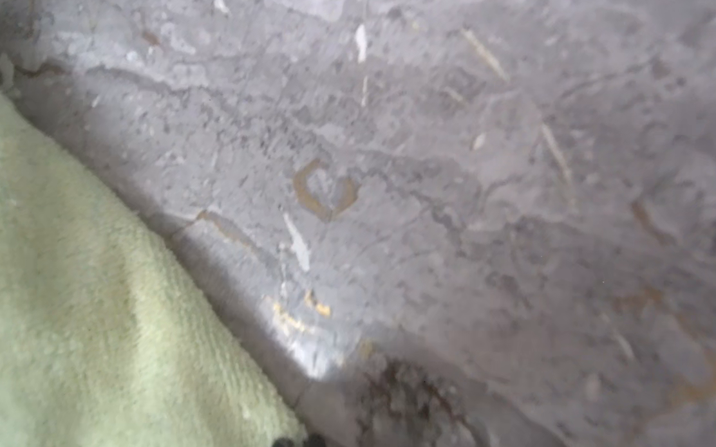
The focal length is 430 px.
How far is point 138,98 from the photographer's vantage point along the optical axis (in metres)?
0.104

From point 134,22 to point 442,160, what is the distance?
82mm

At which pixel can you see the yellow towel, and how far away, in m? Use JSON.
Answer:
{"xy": [8, 337], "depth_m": 0.092}

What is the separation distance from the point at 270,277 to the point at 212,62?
0.162 feet

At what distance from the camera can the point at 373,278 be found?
0.309 ft

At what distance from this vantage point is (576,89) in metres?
0.081

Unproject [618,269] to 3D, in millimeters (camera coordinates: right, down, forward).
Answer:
(44, 8, 83)

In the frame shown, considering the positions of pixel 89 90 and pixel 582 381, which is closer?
pixel 582 381

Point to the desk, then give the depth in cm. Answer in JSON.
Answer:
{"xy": [509, 172], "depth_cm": 8.5}

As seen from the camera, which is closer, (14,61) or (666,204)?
(666,204)

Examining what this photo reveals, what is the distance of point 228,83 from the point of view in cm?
9.7

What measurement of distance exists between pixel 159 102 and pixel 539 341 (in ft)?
0.322

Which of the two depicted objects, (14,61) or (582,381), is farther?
(14,61)

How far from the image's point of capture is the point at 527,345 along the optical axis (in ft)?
0.289

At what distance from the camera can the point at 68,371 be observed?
0.097 m

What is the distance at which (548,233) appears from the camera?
0.085 m

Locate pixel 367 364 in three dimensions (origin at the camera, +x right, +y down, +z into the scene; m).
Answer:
(0.001, 0.029, 0.097)

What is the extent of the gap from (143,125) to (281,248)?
1.86 inches

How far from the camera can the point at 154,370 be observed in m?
0.100
